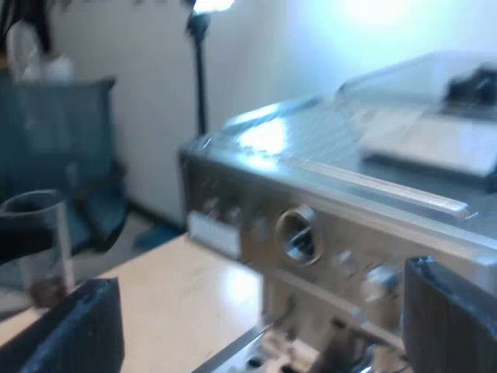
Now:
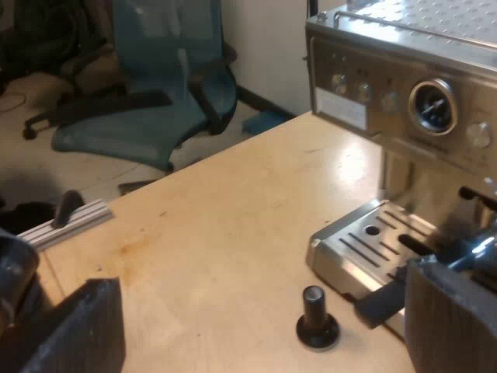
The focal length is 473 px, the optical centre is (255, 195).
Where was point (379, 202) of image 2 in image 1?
[262, 328]
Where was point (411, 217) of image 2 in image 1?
[293, 345]
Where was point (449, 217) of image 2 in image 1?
[331, 344]
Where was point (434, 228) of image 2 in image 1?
[315, 357]
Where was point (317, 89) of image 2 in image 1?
[191, 214]
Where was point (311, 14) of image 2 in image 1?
[201, 137]
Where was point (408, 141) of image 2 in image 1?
[280, 269]
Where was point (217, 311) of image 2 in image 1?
out of view
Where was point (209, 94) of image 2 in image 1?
[96, 210]
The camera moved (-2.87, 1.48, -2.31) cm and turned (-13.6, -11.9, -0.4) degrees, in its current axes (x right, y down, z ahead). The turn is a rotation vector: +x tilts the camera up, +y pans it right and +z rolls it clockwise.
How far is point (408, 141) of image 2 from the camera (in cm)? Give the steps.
In image 1: (280, 269)
Lens distortion: small
Corrected for the turn = (280, 269) rotated by (13.6, 11.9, 0.4) degrees = (381, 157)
Shift in x = 381 − 408 = -27 px
Pixels from centre = 381 − 255 = 126 px
Depth = (focal length × move right − pixels from centre × move ahead) / shift = (473 × (-2.87) − 126 × (-2.31)) / (-27) = (-1357.51 − (-291.06)) / (-27) = -1066.45 / (-27) = 39.5 cm
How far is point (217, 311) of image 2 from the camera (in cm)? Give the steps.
In image 1: out of view, so can't triangulate
Estimated depth ≈ 59.8 cm
